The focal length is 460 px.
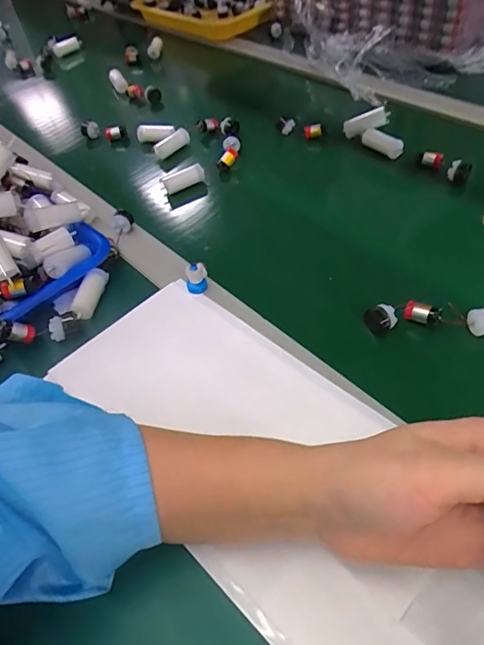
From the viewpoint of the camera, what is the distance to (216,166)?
0.561 m

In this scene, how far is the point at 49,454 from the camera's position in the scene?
0.765 ft

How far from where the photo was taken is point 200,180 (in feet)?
1.813

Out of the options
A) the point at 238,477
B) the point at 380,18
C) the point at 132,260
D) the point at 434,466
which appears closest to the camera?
the point at 434,466

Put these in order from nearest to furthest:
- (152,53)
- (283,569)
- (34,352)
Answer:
(283,569)
(34,352)
(152,53)

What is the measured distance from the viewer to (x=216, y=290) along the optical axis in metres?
0.423

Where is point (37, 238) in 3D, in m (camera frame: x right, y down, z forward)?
(-0.193, -0.079, 0.433)

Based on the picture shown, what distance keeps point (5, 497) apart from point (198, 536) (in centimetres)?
10.0

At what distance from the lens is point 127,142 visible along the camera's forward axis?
64.2cm

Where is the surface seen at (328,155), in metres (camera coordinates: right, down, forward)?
(0.116, -0.225, 0.619)

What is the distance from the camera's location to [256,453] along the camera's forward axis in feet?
0.770

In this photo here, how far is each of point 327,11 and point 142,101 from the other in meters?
0.336

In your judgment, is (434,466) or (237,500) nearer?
(434,466)

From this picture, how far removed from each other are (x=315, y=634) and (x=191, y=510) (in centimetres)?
8.7

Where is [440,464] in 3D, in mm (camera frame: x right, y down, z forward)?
(80, 57, 185)

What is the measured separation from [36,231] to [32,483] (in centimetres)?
27.3

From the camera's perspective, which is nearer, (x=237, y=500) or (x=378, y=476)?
(x=378, y=476)

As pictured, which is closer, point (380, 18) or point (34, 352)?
point (34, 352)

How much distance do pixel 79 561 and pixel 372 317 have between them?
10.64 inches

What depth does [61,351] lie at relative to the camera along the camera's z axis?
1.272 ft

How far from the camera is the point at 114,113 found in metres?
0.775

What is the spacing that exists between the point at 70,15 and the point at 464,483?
1274 millimetres

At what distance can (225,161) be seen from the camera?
560mm
